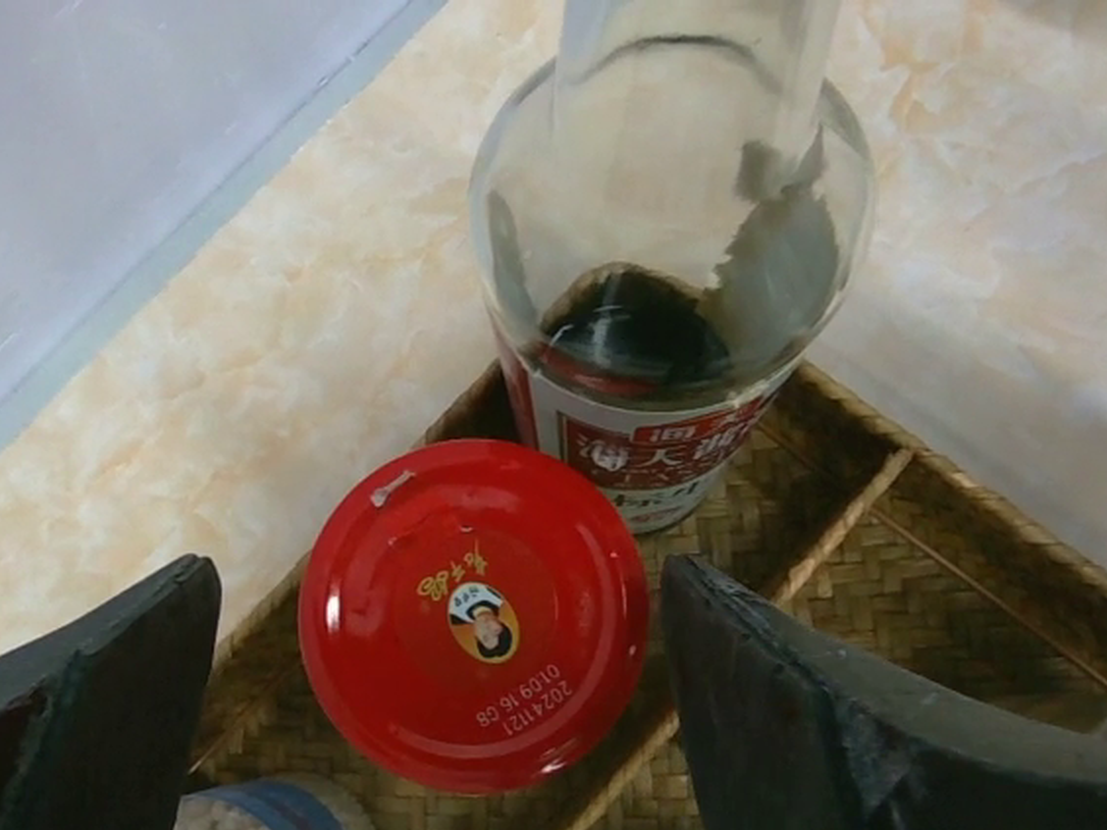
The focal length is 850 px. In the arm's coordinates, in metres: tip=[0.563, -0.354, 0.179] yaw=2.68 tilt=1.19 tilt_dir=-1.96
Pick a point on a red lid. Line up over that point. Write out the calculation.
Red lid: at (475, 583)
Going straight down, the gripper lands at: (442, 588)
Offset right in the image ≈ 0.006 m
Offset up in the image ≈ 0.001 m
Image right, in the arm's axes = (cos(yaw), sin(yaw)) = (cos(2.68), sin(2.68)) = (-0.895, 0.445)
Image up, in the arm's axes = (-sin(yaw), cos(yaw)) = (-0.445, -0.895)
Move = offset right × image right + offset up × image up = 0.006 × (-0.895, 0.445) + 0.001 × (-0.445, -0.895) = (-0.006, 0.002) m
Target = tip + move = (0.563, -0.354) + (-0.006, 0.002) = (0.557, -0.352) m
Length of the move = √((-0.006)² + 0.002²) = 0.006 m
Lined up before moving (within 0.02 m)? 0.006 < 0.02, so yes
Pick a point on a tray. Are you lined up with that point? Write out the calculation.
Tray: at (846, 520)
Going straight down, the gripper lands at: (442, 588)
Offset right in the image ≈ 0.094 m
Offset up in the image ≈ 0.030 m
Image right, in the arm's axes = (cos(yaw), sin(yaw)) = (cos(2.68), sin(2.68)) = (-0.895, 0.445)
Image up, in the arm's axes = (-sin(yaw), cos(yaw)) = (-0.445, -0.895)
Move = offset right × image right + offset up × image up = 0.094 × (-0.895, 0.445) + 0.030 × (-0.445, -0.895) = (-0.097, 0.015) m
Target = tip + move = (0.563, -0.354) + (-0.097, 0.015) = (0.466, -0.339) m
Length of the move = √((-0.097)² + 0.015²) = 0.098 m
Lined up (within 0.02 m)? 0.098 ≥ 0.02, so no
